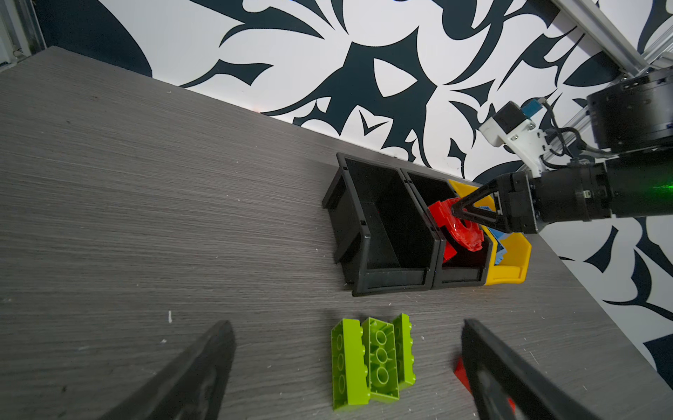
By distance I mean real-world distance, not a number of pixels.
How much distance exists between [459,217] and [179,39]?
544 mm

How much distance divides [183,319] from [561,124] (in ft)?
3.497

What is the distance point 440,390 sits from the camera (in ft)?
0.858

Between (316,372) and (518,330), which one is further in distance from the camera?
(518,330)

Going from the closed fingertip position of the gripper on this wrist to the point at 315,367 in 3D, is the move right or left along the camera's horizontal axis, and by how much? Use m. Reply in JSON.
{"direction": "left", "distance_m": 0.026}

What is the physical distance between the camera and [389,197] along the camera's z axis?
1.265ft

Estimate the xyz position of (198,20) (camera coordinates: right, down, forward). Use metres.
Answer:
(-0.249, -0.293, 0.404)

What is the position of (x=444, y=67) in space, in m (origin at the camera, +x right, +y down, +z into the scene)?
(0.238, -0.297, 0.552)

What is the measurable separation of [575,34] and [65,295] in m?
0.978

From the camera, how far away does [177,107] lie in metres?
0.386

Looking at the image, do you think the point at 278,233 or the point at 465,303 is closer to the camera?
the point at 278,233

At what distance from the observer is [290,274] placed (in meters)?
0.276

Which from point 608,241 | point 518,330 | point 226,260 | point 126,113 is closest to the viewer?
point 226,260

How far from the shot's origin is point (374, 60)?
20.03 inches

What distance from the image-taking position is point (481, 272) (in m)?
0.358

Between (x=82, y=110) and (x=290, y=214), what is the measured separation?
29.2 centimetres

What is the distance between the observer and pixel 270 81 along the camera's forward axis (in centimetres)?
48.9

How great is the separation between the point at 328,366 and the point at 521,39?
73.5cm

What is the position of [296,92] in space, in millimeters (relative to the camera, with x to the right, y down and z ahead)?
(-102, -225, 516)

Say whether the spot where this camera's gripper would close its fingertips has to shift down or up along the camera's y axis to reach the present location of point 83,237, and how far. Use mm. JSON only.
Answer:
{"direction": "up", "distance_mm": 20}

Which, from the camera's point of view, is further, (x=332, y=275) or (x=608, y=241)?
(x=608, y=241)

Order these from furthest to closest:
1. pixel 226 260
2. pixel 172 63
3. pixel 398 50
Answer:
1. pixel 398 50
2. pixel 172 63
3. pixel 226 260

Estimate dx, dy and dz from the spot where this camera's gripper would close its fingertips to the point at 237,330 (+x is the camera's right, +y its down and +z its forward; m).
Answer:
(-0.098, 0.061, 0.121)

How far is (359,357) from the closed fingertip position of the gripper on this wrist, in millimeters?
147

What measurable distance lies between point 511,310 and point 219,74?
2.227 feet

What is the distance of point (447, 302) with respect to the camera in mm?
355

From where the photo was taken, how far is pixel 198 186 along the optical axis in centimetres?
30.2
